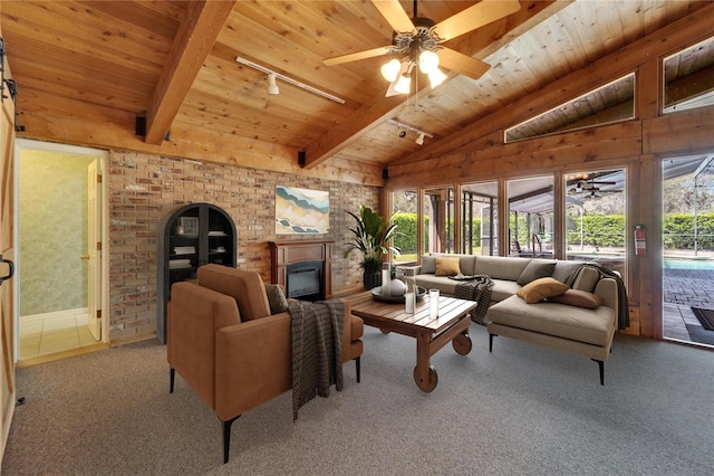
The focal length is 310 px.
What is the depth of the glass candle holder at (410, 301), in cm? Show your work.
Edges: (410, 291), (410, 314)
Actual span ~ 20.6 cm
Span in pixels = 314 - 291 = 23 px
Distance from the camera = focal length * actual span / span in pixels = 310 * 20.6 / 23 = 277.7 cm
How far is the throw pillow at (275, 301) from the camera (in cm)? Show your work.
Edges: (272, 283), (280, 313)
Actual span ~ 21.6 cm
Span in pixels = sqrt((280 - 272)**2 + (313 - 283)**2) = 31 px
Distance from the camera = focal length * actual span / span in pixels = 310 * 21.6 / 31 = 216.0 cm
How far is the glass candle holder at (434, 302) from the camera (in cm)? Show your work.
Edges: (434, 289), (433, 318)
Actual span ~ 26.8 cm
Span in pixels = sqrt((434 - 433)**2 + (318 - 289)**2) = 29 px
Distance from the camera = focal length * actual span / span in pixels = 310 * 26.8 / 29 = 286.5 cm
